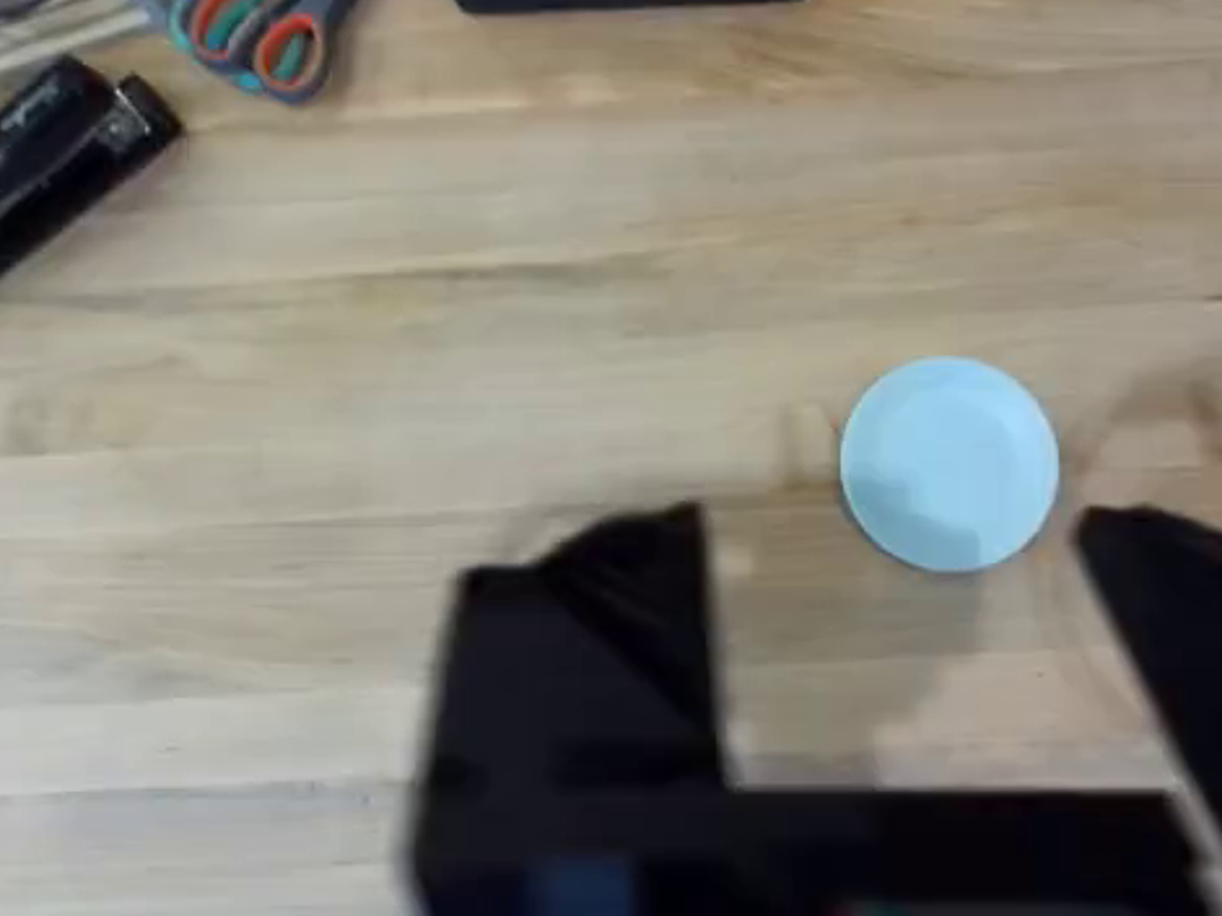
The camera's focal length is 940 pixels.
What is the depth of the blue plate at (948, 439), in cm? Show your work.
Actual size ≈ 11.3 cm
Edge pixels: (841, 464), (1057, 464)
Size in pixels = 1057 − 841 = 216 px
Depth = focal length × actual size ÷ size in pixels = 940 × 11.3 ÷ 216 = 49.2 cm
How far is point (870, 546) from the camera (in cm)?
50.6
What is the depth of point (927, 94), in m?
0.533
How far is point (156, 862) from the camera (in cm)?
50.2
